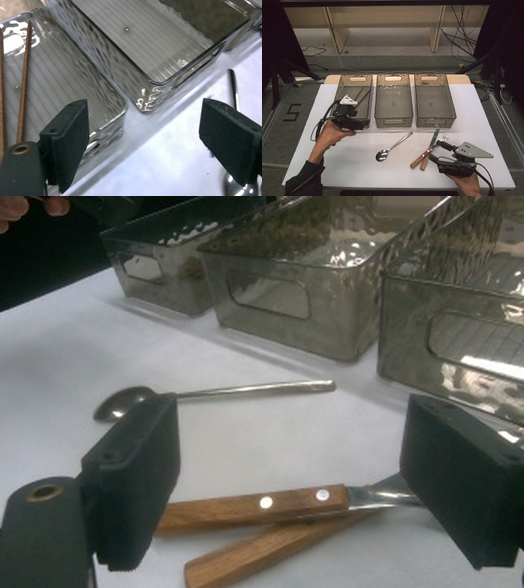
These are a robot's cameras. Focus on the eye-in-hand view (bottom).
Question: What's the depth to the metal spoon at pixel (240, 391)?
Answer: I'd estimate 26.7 cm.

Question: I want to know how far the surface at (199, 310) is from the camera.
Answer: Estimated at 37.4 cm.

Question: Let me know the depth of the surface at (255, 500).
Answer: Somewhere near 17.0 cm.

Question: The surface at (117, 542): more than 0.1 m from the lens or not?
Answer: Nope

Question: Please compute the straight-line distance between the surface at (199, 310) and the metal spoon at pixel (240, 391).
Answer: The distance is about 14.5 cm.

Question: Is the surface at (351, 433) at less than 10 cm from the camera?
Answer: Nope

